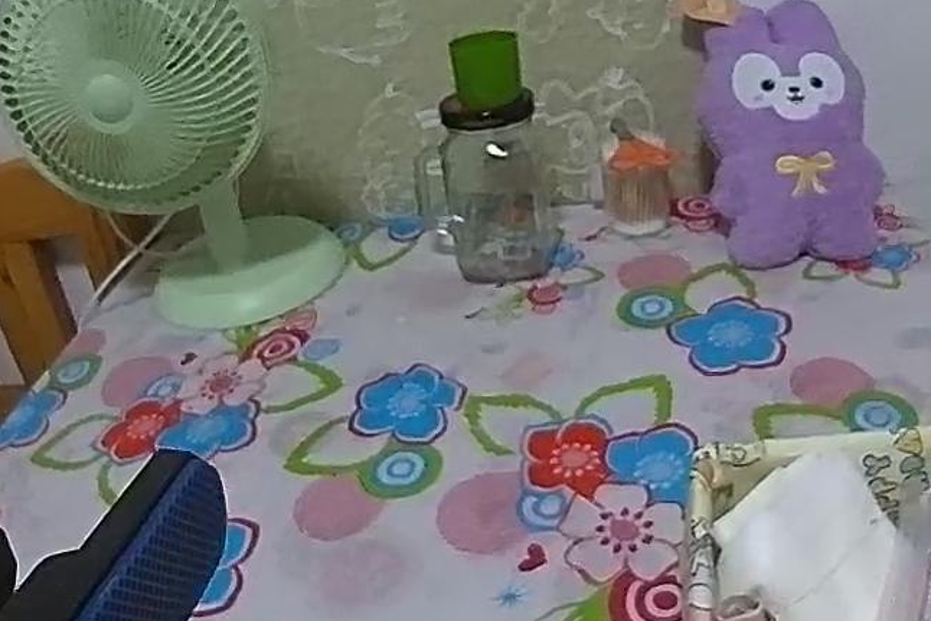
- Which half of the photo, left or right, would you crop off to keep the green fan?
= right
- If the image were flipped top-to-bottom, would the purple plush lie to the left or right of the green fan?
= right
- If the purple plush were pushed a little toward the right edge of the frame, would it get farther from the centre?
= yes
